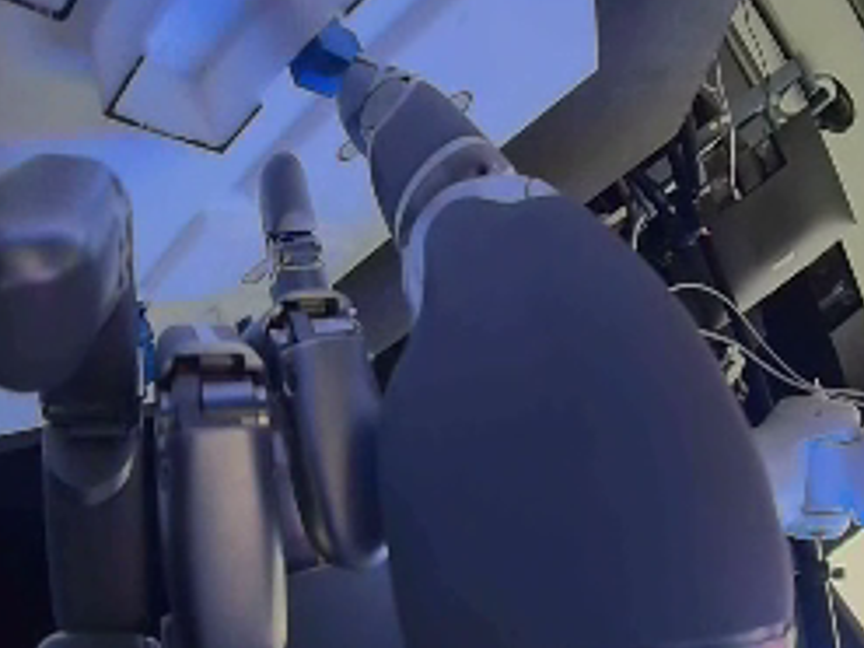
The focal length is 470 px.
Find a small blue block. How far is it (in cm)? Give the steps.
Position in the image: (323, 68)
Opposite edges: (305, 86), (354, 37)
Apparent size = √((354 - 305)² + (86 - 37)²) = 69 px
True size ≈ 1.8 cm
Distance = focal length × true size / apparent size = 470 × 1.8 / 69 = 12.3 cm
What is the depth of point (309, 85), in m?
0.122
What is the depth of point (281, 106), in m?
0.158
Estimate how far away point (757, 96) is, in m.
1.060
